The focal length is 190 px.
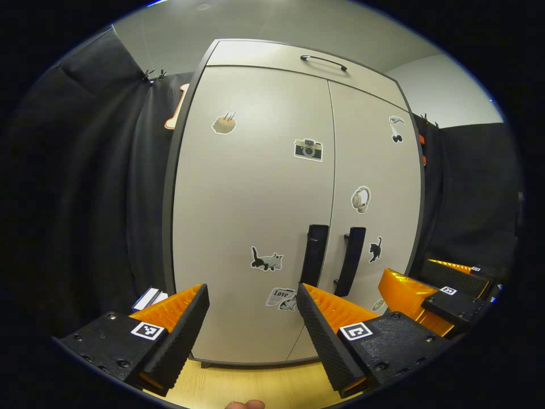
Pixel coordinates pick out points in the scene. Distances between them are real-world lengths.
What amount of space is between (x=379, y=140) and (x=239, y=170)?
0.27 metres

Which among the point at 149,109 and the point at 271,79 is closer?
the point at 271,79

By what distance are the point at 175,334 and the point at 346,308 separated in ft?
0.34

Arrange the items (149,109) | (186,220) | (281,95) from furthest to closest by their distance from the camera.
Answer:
(149,109)
(281,95)
(186,220)

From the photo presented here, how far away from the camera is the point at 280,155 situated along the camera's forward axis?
0.27 m

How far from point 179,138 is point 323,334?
0.991 ft

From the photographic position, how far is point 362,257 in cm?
28.9

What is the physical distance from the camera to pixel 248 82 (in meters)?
0.26

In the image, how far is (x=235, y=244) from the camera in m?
0.26

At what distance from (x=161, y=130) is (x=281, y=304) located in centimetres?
81.5

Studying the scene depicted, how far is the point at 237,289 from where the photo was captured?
10.38 inches

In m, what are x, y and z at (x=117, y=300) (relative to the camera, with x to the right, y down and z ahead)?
(-0.607, 0.441, 0.422)

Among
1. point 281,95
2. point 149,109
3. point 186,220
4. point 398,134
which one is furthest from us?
point 149,109

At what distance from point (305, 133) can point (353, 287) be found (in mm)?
326

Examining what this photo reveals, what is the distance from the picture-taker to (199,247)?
0.25 m

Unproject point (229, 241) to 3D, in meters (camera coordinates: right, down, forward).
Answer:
(-0.063, 0.062, 0.257)

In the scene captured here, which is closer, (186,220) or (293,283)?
(186,220)

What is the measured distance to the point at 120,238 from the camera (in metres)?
0.52

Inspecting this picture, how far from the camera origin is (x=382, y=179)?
29.0cm

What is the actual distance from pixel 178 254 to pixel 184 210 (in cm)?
7.8

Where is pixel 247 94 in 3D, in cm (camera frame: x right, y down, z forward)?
(-3.7, -21.6, 25.7)

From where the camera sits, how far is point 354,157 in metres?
0.28
